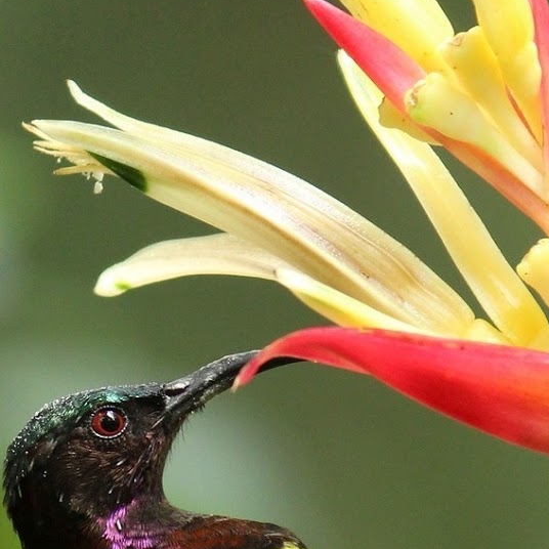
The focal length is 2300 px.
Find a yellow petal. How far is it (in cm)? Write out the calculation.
Location: (265, 215)
Opposite edges: (36, 121), (472, 313)
Apparent span = √((472 - 36)² + (313 - 121)²) = 476 px
Physical span ≈ 5.7 cm
Distance from the camera = focal length × physical span / apparent span = 2300 × 5.7 / 476 = 27.5 cm
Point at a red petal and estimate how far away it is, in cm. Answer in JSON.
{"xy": [516, 392], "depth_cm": 25.3}
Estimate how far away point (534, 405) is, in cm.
25.4
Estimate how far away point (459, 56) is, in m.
0.261
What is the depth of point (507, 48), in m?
0.262
